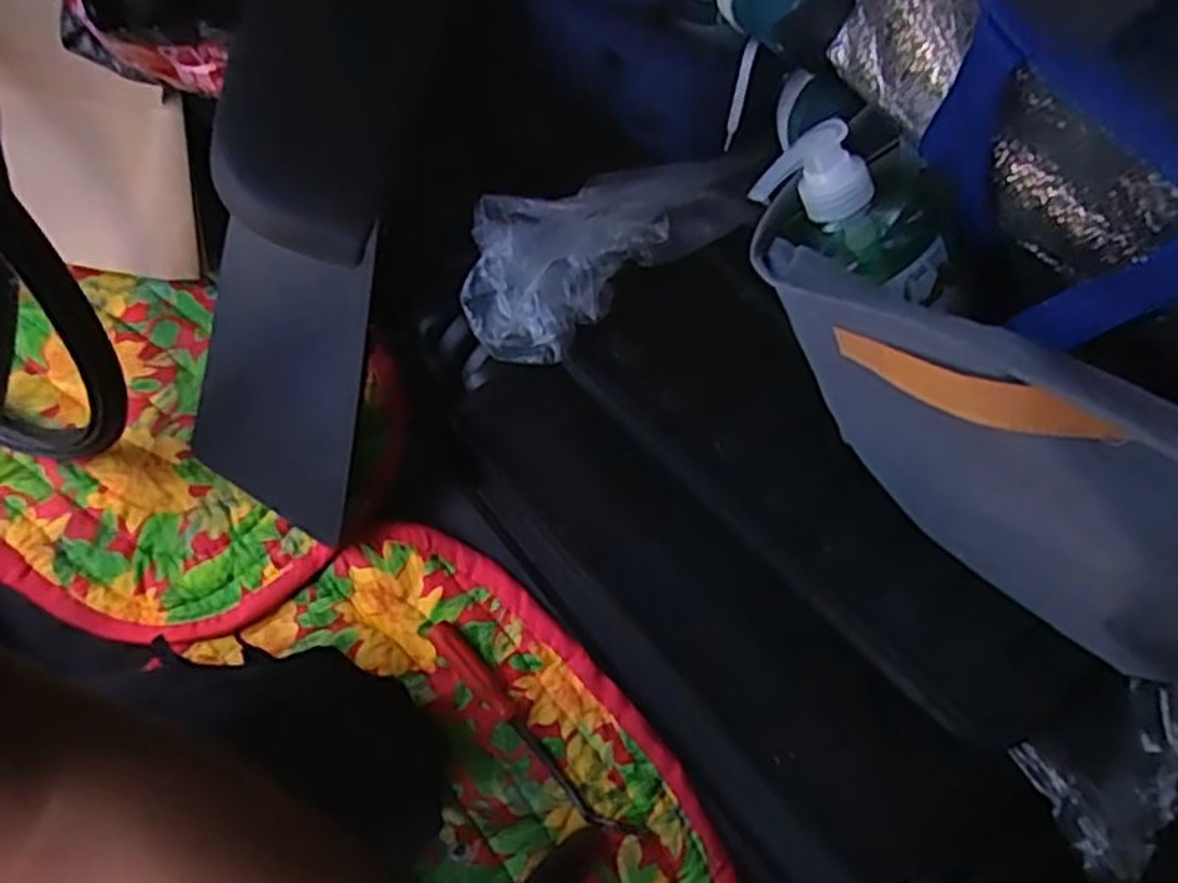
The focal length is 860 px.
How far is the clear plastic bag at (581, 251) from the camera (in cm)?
57.9
